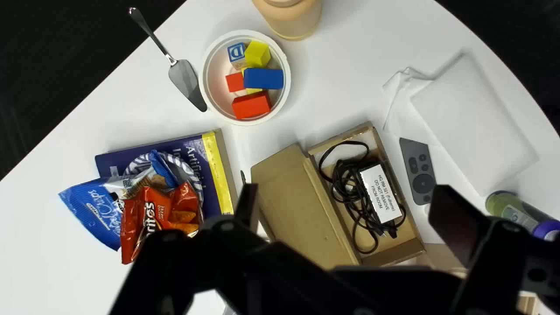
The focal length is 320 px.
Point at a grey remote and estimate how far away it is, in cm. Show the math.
Pixel: (414, 150)
Edge pixels: (413, 140), (427, 203)
Size in pixels = sqrt((427 - 413)**2 + (203 - 140)**2) = 65 px
Physical size ~ 12.4 cm
Distance from the camera = focal length * physical size / size in pixels = 320 * 12.4 / 65 = 61.0 cm
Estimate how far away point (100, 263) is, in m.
0.727
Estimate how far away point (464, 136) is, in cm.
57.8
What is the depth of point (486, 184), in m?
0.596
